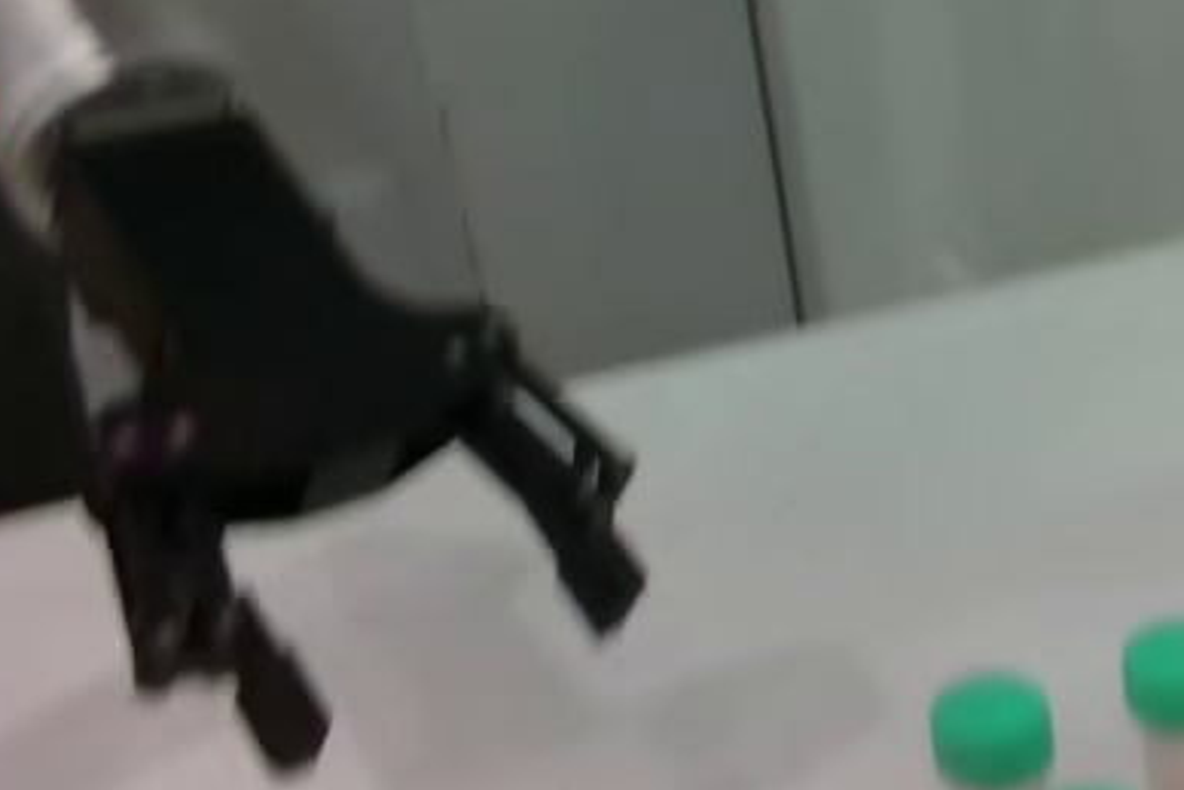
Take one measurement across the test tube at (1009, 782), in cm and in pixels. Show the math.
Physical span ≈ 1.7 cm
Endpoints: (947, 782), (1045, 782)
Span in the image = 1045 − 947 = 98 px
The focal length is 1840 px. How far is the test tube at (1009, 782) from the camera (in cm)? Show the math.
Distance from the camera = focal length × physical span ÷ span in the image = 1840 × 1.7 ÷ 98 = 31.9 cm
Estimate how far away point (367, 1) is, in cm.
248.1
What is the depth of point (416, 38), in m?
2.514
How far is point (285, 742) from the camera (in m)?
0.406
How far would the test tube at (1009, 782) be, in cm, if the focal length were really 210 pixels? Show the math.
Distance from the camera = focal length × physical span ÷ span in the image = 210 × 1.7 ÷ 98 = 3.6 cm
